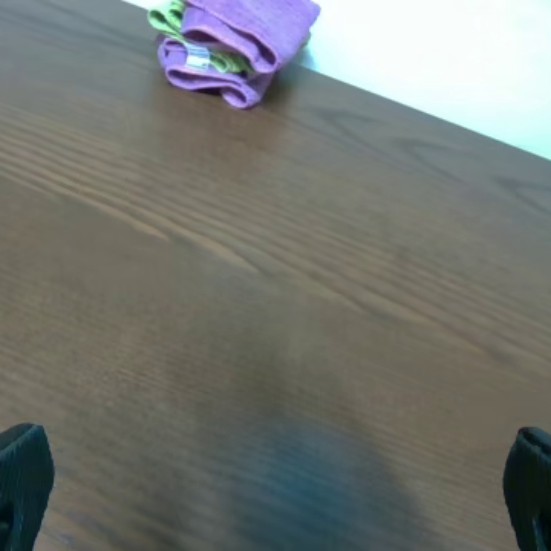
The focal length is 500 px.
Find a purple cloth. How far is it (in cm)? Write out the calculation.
Location: (256, 28)
Edges: (185, 36), (305, 36)
Size in pixels = 305 - 185 = 120 px
True size ~ 10.8 cm
Distance = focal length * true size / size in pixels = 500 * 10.8 / 120 = 45.0 cm
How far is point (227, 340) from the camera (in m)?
0.282
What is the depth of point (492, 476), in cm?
26.7
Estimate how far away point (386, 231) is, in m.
0.395
